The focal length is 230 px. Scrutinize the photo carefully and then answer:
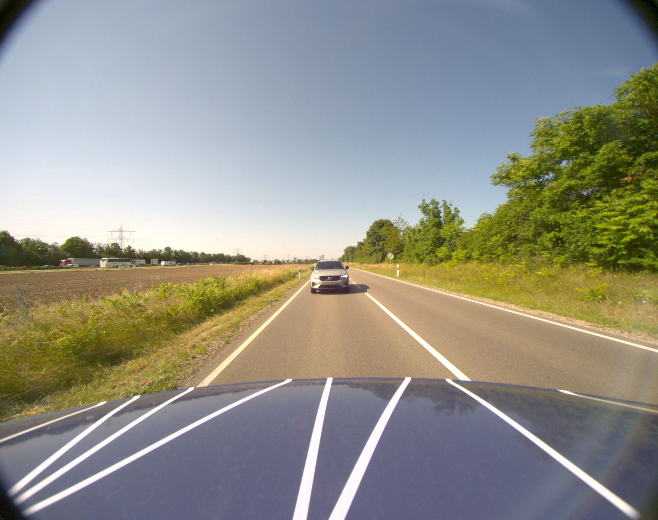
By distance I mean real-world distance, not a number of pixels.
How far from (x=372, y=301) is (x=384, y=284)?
21.0 feet

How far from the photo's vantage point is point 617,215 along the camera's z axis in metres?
7.39

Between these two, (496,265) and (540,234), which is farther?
(496,265)

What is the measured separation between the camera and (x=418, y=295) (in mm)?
10303

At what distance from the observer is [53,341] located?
13.5 feet

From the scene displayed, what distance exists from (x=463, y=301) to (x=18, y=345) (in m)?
11.0

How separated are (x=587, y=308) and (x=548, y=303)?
34.4 inches

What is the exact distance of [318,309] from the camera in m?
7.98

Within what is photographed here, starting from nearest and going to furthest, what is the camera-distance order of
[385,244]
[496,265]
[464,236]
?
[496,265], [464,236], [385,244]

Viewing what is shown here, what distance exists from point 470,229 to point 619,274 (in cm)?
1011

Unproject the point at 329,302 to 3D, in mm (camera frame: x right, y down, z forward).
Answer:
(-33, 1600, 9254)

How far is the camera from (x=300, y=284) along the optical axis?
1711 cm

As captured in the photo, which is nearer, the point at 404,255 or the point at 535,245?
the point at 535,245

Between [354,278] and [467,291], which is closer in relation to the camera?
[467,291]

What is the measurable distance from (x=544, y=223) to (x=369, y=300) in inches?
346

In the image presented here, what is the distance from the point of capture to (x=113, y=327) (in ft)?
16.2

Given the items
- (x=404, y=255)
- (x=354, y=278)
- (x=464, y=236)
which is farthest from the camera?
(x=404, y=255)

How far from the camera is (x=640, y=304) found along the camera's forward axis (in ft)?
20.1

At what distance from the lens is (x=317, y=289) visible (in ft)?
34.3

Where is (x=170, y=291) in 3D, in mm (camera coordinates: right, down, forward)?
(-5952, 1061, 8637)

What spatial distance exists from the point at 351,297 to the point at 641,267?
356 inches

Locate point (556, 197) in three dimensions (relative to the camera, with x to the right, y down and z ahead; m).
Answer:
(9.25, -2.66, 9.43)

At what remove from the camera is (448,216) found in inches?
777
